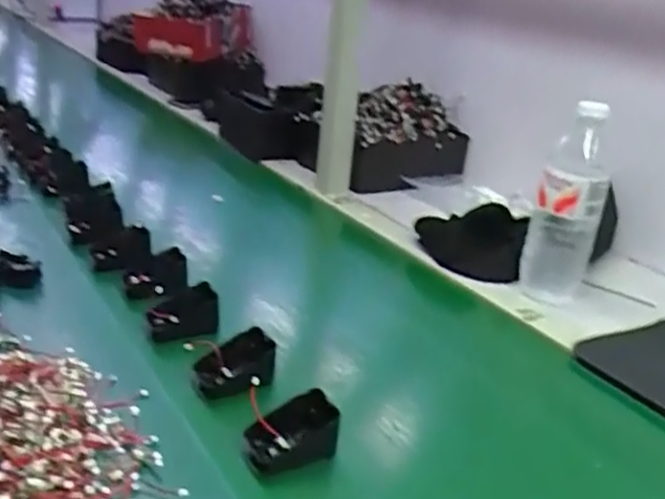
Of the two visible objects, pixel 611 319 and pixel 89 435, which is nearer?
pixel 89 435

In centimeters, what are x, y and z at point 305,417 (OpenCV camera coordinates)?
(-2.1, 12.6, 54.5)

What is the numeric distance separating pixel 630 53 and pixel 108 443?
3.268 ft

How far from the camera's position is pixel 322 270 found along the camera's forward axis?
1279mm

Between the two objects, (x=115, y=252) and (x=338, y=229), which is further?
(x=338, y=229)

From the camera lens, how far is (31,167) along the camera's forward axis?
104.3 cm

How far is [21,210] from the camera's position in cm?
92.6

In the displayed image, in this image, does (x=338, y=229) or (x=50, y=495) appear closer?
(x=50, y=495)

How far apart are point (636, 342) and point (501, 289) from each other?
161mm

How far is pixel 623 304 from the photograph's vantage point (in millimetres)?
873

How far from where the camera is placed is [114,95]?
170.5cm

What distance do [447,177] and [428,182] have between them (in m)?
0.048

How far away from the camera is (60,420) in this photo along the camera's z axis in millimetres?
506

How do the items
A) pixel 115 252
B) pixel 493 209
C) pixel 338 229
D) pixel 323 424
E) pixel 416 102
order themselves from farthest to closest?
pixel 416 102 → pixel 338 229 → pixel 493 209 → pixel 115 252 → pixel 323 424

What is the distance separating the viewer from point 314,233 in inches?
47.17

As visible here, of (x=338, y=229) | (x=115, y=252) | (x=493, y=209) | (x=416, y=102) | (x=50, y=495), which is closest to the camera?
(x=50, y=495)

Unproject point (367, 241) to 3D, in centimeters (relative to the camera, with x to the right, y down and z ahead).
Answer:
(5.2, -1.2, 110.0)

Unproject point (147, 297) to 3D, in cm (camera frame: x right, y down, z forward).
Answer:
(-18.9, 4.9, 73.3)

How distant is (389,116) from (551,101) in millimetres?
268

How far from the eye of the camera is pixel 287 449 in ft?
1.757

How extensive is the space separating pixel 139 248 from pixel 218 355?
9.07 inches

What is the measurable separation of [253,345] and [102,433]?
152 mm

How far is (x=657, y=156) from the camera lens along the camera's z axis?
1.177m
